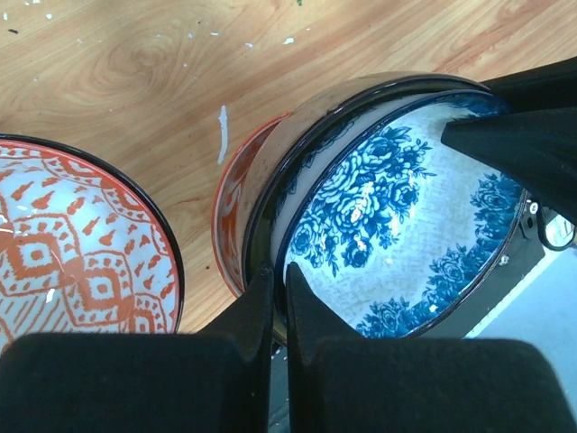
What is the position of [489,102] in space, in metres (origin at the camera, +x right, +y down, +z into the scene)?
(0.072, -0.041, 0.141)

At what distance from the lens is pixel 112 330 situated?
6.72 inches

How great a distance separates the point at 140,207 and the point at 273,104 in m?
0.13

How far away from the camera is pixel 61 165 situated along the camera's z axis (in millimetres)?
127

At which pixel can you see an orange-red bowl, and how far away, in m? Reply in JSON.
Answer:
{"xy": [233, 212], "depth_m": 0.153}

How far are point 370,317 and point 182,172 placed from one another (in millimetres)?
130

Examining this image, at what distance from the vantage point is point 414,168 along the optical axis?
0.583 ft

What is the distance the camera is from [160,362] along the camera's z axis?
0.03 m

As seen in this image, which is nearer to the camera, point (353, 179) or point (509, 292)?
point (353, 179)

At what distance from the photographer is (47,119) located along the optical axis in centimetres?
19.2

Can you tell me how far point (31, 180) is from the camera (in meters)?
0.14

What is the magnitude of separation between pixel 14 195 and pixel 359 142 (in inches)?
5.20

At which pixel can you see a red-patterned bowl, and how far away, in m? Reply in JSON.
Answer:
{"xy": [10, 262], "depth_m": 0.159}

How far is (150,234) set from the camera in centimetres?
14.7

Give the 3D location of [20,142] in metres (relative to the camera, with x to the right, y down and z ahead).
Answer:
(-0.081, -0.022, 0.116)

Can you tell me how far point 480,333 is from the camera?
35.9cm

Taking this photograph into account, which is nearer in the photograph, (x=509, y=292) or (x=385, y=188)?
(x=385, y=188)

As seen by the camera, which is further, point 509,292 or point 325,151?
point 509,292

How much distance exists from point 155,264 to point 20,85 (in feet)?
0.38
